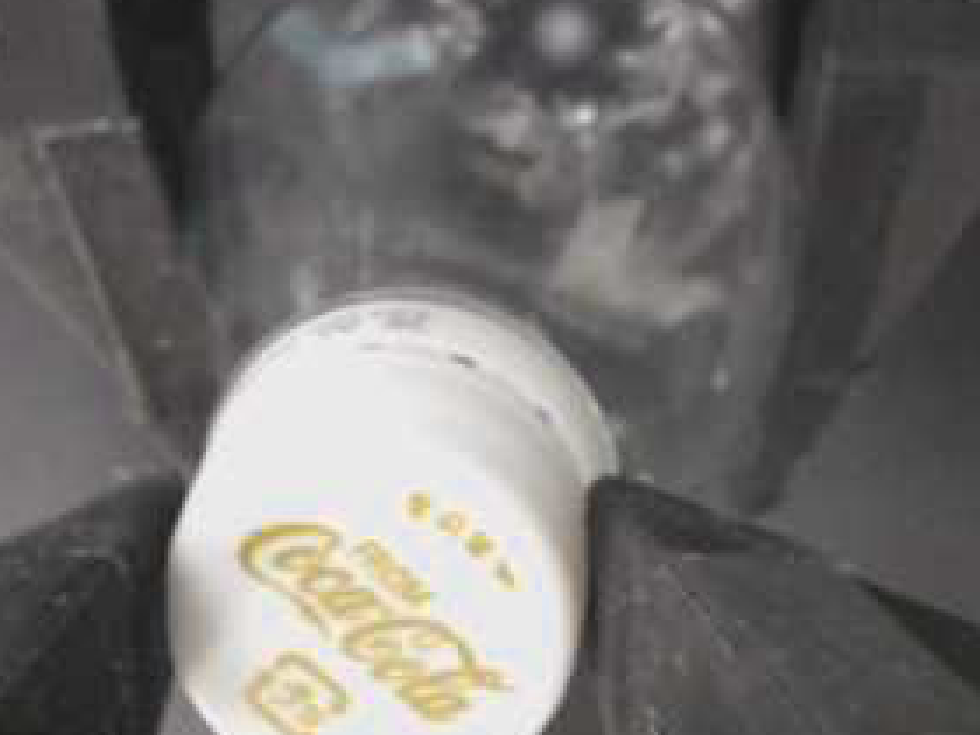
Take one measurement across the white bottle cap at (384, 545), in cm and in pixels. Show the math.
True span ≈ 2.8 cm
Edge pixels: (189, 497), (583, 595)
Apparent span = sqrt((583 - 189)^2 + (595 - 497)^2) = 406 px
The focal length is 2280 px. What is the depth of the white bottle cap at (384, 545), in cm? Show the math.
Distance = focal length * true span / apparent span = 2280 * 2.8 / 406 = 15.7 cm
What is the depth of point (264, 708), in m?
0.162
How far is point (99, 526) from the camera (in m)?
0.138
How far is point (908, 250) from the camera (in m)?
0.231
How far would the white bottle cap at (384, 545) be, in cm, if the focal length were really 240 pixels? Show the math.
Distance = focal length * true span / apparent span = 240 * 2.8 / 406 = 1.7 cm
